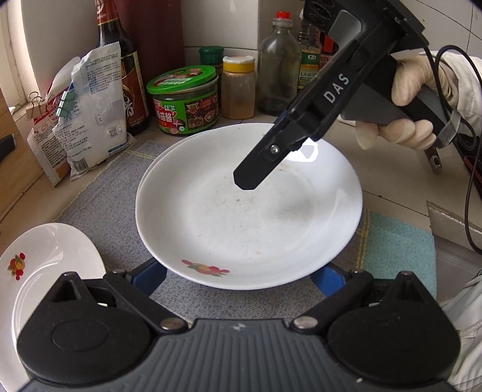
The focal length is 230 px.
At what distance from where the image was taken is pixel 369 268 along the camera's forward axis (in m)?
0.172

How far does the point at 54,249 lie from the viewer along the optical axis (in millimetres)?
160

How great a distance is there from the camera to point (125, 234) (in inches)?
7.68

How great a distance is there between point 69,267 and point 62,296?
0.419 ft

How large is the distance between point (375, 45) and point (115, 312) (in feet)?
0.556

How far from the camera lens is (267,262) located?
143 millimetres

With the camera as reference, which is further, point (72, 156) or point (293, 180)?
point (72, 156)

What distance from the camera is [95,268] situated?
141 mm

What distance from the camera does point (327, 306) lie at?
0.067 meters

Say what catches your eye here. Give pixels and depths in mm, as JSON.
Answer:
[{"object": "teal cloth", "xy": [400, 242], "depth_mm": 188}, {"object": "sauce bottle", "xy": [133, 87], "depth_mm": 270}]

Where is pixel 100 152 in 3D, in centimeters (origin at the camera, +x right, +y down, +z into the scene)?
(-18.6, -5.9, 25.6)

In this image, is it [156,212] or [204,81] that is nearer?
[156,212]

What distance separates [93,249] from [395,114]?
25.9 cm

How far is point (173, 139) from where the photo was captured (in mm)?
307

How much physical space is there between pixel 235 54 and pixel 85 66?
0.237m

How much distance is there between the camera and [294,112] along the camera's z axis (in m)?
0.097

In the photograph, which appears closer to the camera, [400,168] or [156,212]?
[156,212]

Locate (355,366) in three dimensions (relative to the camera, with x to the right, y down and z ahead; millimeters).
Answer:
(27, 40, 37)
